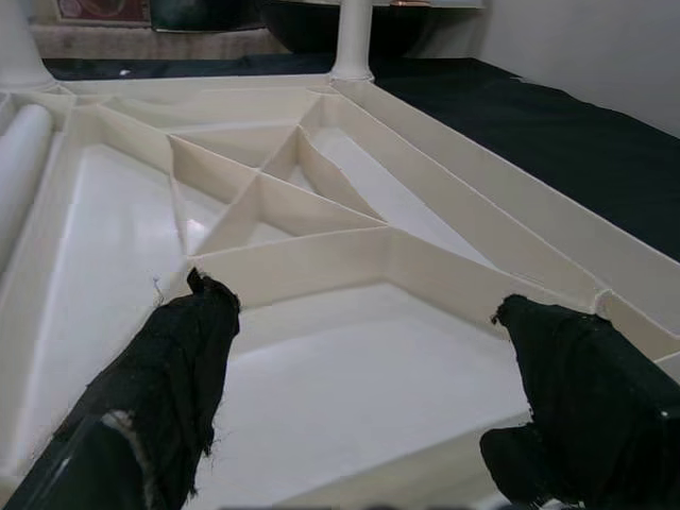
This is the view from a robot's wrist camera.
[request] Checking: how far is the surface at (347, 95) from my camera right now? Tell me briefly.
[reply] Approximately 18.7 inches.
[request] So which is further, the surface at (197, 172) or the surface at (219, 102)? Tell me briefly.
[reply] Farther: the surface at (219, 102)
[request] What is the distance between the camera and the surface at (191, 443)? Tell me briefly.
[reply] 2.9 inches or so.
